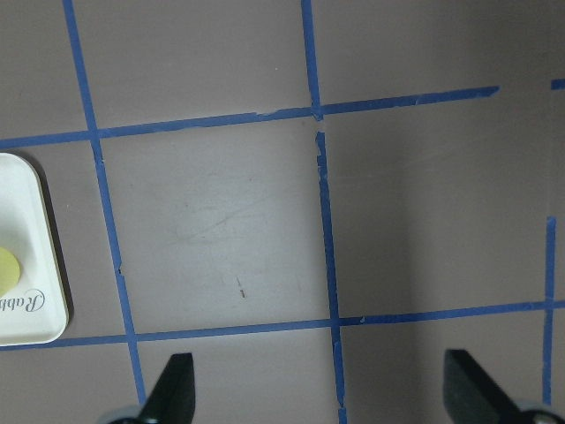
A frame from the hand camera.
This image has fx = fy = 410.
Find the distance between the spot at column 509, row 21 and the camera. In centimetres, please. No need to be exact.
approx. 40 cm
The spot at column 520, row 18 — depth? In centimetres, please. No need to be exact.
approx. 40 cm
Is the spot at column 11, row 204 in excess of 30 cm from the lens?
yep
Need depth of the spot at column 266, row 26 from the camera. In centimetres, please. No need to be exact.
approx. 41 cm
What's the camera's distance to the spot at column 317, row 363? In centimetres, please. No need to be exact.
approx. 48 cm
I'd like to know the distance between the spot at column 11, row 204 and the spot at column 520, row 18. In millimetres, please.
approx. 565 mm
